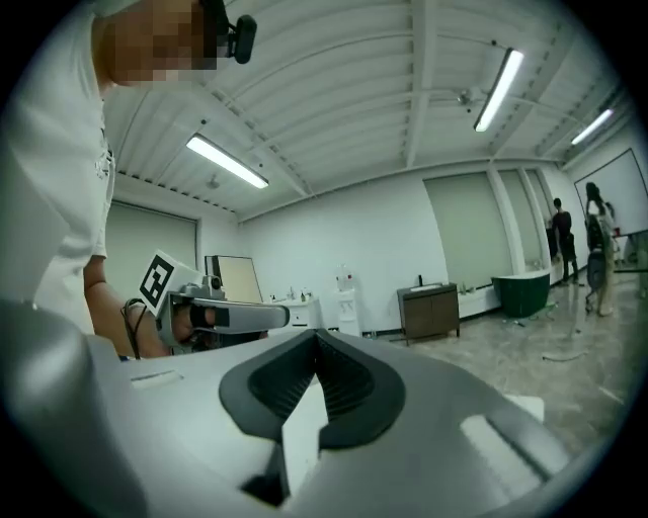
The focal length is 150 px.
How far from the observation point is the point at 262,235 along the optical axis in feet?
11.68

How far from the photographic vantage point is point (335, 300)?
9.309 feet

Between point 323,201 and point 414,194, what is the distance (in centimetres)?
178.5

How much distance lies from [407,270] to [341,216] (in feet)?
5.18

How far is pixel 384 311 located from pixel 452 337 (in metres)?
1.18

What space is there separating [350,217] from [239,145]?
7.176ft

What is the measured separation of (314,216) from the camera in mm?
3125

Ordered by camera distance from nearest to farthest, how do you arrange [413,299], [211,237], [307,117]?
[307,117], [413,299], [211,237]

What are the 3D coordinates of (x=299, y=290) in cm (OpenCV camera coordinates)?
(-43.8, 71.8, 312.3)

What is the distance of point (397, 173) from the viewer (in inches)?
101.53

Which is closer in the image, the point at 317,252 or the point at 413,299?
the point at 413,299

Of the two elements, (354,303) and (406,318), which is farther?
(354,303)

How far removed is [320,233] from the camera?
3.05 metres

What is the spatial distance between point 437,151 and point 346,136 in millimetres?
1785

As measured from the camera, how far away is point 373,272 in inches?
103.66

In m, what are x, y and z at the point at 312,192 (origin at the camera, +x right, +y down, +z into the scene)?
(-0.158, -1.281, 2.938)

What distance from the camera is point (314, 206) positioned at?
314.1cm

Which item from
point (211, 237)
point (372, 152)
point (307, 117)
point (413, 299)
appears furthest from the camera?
point (211, 237)

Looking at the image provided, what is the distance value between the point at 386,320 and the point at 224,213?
13.802 ft

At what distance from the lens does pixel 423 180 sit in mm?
2497

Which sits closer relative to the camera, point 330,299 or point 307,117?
point 307,117

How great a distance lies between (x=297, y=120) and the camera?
1.50 metres

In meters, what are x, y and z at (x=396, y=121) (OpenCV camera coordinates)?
(1.038, -1.837, 1.557)
